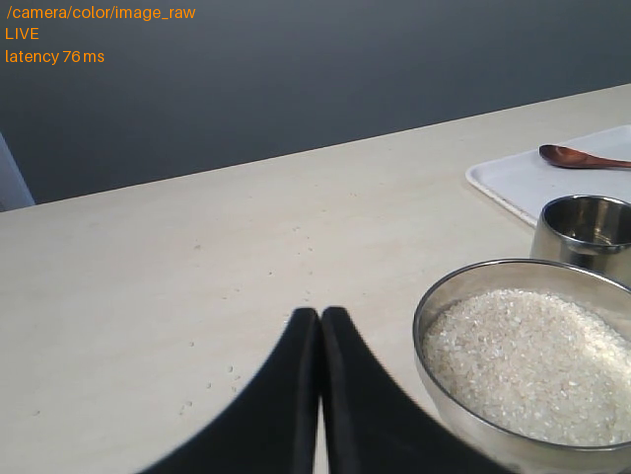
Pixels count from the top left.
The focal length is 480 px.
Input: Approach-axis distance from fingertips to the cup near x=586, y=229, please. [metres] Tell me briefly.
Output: About 0.268 m.
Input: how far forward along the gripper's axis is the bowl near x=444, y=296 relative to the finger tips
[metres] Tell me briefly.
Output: 0.172 m along the approach axis.
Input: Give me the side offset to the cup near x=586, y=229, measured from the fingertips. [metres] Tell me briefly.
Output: Something like 0.220 m to the right.
